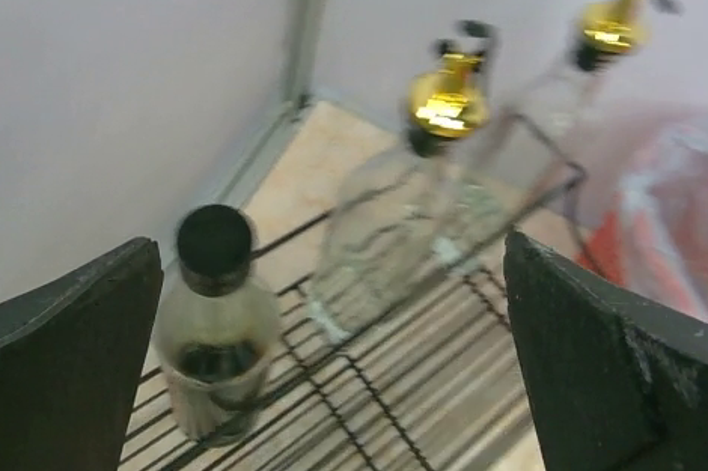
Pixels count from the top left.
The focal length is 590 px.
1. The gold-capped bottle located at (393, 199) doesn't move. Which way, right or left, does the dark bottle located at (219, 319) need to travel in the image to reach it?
Right.
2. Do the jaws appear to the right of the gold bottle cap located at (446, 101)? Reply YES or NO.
NO.
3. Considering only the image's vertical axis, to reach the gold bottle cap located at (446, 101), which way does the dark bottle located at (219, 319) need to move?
Up.
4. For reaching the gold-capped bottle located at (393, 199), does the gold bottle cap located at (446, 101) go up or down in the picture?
Down.
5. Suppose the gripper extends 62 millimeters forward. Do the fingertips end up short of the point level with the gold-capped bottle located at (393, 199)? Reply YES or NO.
YES.
